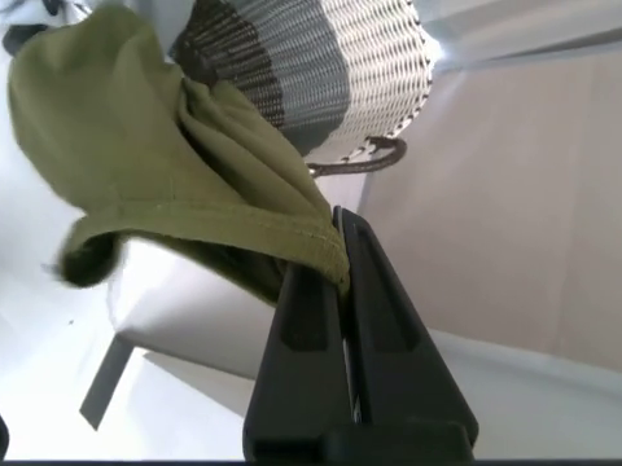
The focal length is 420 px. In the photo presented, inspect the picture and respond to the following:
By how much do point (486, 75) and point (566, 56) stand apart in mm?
199

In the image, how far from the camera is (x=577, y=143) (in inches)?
39.45

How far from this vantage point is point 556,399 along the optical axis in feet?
2.727

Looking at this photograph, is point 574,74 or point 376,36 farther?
point 574,74

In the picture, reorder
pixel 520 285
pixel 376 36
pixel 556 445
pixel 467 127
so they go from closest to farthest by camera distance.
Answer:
1. pixel 376 36
2. pixel 556 445
3. pixel 520 285
4. pixel 467 127

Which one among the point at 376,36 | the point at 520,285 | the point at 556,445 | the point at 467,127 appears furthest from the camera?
the point at 467,127

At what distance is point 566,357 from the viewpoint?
0.849m

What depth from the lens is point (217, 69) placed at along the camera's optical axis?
82.4cm

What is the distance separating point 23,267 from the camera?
66.1cm

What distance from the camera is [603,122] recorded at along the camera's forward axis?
98.9 centimetres

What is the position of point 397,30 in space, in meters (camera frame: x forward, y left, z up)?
(0.664, -0.136, 0.323)

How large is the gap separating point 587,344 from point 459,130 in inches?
25.11

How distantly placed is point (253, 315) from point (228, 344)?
0.093 m

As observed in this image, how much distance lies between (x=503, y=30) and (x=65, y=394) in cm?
148.6

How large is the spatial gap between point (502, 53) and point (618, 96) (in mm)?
448

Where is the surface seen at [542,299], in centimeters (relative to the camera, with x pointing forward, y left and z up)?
(91.1, -49.8, -14.4)

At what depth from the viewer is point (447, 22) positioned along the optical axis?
1336 mm

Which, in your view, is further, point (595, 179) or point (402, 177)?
point (402, 177)

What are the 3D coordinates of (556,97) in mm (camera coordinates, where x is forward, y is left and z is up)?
(1076, -626, 346)

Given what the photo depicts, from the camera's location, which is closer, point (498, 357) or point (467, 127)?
point (498, 357)

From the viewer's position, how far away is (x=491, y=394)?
0.901m

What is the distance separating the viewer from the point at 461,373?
3.109 ft

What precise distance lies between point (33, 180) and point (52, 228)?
0.084 meters
